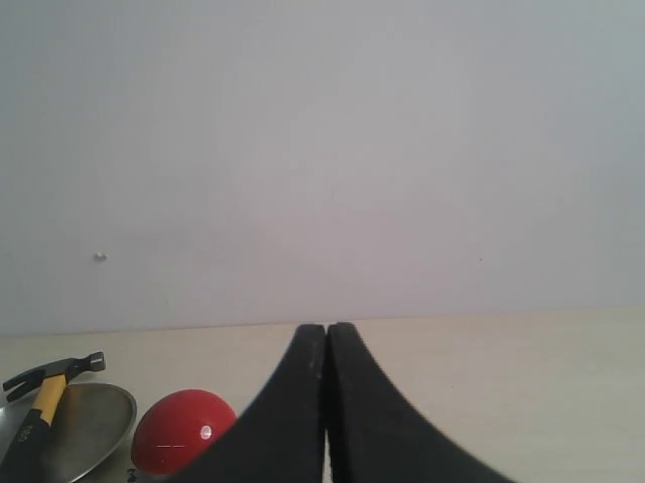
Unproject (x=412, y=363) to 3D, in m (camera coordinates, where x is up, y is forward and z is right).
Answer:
(-0.170, 0.606, 0.112)

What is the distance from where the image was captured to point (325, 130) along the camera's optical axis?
2.182ft

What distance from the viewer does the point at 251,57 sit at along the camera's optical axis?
644 millimetres

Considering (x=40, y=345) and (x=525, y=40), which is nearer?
(x=525, y=40)

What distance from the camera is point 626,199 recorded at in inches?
25.86

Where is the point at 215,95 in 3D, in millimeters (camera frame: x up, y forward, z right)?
(172, 664, -141)

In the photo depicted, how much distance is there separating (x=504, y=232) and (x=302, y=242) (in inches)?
11.01

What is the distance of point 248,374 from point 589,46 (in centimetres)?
57.8

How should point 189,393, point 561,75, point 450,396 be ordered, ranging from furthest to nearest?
point 561,75, point 450,396, point 189,393

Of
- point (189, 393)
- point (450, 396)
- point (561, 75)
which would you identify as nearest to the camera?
point (189, 393)

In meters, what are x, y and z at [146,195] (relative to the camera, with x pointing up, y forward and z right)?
(0.041, 0.719, -0.251)

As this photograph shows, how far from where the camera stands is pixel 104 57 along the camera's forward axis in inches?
26.11

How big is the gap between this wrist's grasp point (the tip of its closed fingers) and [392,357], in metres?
0.529

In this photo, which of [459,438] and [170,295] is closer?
[459,438]

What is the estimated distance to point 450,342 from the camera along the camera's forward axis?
0.647m

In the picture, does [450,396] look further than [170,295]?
No

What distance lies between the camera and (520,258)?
2.268 ft

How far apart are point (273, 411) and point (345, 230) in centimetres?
62.8

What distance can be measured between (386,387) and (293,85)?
1.979 feet

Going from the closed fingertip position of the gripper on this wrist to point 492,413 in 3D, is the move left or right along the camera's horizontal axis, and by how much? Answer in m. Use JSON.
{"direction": "right", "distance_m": 0.170}

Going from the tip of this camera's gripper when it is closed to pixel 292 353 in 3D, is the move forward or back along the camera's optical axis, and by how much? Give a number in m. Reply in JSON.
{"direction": "back", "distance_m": 0.021}

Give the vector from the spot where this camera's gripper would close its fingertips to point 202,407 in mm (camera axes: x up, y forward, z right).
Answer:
(-129, 323, -107)

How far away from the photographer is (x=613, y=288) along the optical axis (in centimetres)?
69.2

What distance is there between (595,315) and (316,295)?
1.252 ft

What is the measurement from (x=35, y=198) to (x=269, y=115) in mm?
377

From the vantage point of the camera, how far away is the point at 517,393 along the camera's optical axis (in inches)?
20.85

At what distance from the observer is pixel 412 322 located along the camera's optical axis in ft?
2.336
